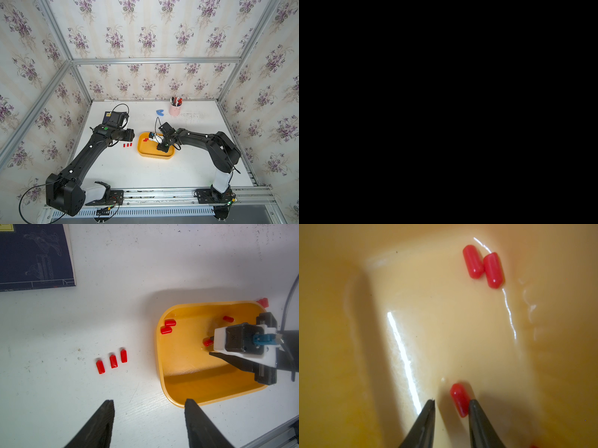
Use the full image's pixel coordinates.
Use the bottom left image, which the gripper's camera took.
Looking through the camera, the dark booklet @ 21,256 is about 0.213m away.
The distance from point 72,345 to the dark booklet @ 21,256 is 0.162m.
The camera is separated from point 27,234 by 0.211m.
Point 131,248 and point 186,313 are 0.175m apart.
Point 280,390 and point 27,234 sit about 0.644m from each other.
